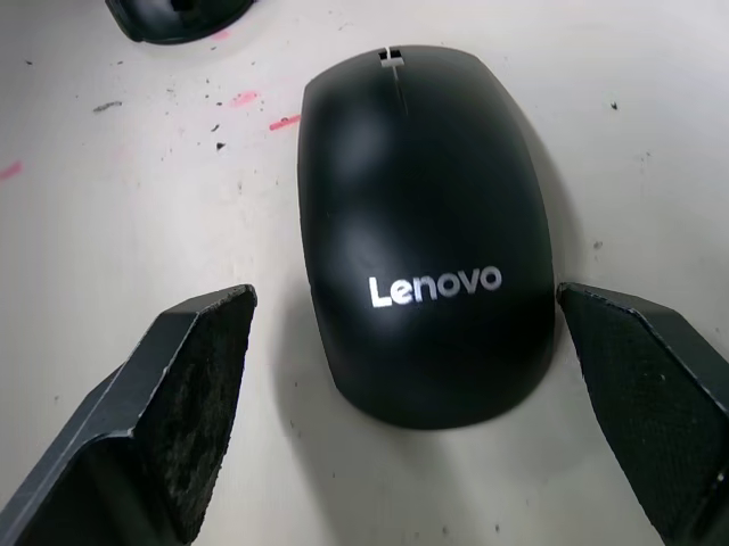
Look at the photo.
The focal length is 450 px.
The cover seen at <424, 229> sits 9.4 cm from the camera.
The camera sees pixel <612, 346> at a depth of 7.8 cm.
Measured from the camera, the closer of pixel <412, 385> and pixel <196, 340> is pixel <196, 340>.
